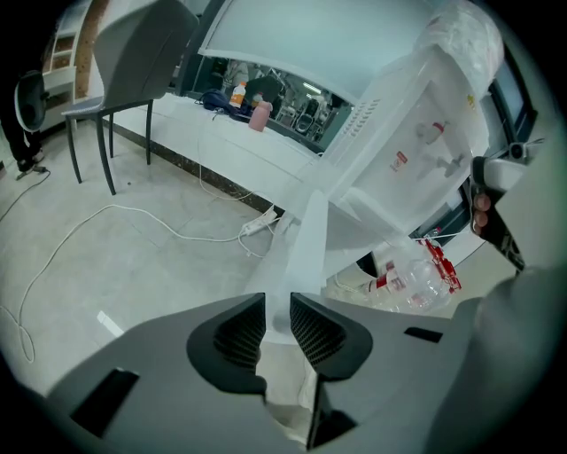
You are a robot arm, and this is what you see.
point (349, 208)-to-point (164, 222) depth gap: 181 mm
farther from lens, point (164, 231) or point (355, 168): point (164, 231)
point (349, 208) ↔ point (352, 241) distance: 205 mm
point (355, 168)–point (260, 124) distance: 534 mm
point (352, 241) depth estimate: 447 mm
